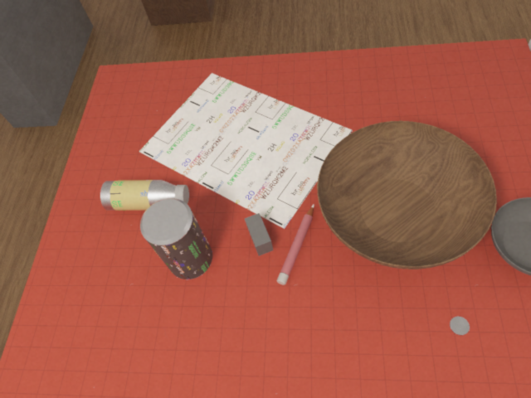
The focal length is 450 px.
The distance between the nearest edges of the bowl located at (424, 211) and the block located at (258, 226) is 80 millimeters.
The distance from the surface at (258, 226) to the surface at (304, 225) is 68 millimeters.
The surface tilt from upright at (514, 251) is 90°.
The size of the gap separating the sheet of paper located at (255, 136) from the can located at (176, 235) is 78 millimeters.
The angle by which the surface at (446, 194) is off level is 30°.
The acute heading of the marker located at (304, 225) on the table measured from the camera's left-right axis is 67°.
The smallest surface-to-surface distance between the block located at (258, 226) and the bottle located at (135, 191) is 101 millimeters.
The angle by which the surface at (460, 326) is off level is 0°.
